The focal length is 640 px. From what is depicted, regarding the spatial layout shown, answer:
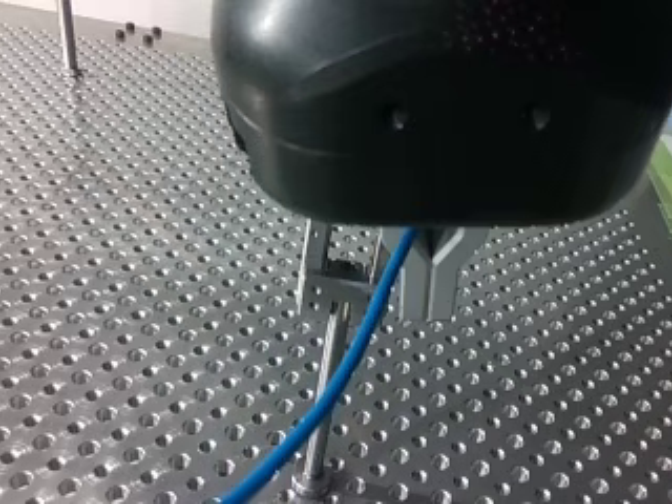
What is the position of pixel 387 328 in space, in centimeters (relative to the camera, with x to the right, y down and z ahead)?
(3.1, 4.6, 38.3)

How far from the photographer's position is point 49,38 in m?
0.685

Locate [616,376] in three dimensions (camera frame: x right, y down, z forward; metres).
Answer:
(0.167, 0.074, 0.368)

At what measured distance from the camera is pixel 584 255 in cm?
47.6

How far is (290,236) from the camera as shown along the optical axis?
448mm

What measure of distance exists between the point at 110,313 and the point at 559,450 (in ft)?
0.830

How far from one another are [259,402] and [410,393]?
0.080 metres

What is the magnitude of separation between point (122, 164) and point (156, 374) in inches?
8.74

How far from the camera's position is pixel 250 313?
377 millimetres

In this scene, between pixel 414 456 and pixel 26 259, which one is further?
pixel 26 259

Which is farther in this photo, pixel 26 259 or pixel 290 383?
pixel 26 259

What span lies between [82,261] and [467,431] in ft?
0.814

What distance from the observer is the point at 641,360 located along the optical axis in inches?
15.14

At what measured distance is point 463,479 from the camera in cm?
29.9

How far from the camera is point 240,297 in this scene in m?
0.393

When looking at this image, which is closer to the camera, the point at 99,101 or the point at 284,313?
the point at 284,313

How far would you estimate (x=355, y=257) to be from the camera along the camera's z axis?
0.437m
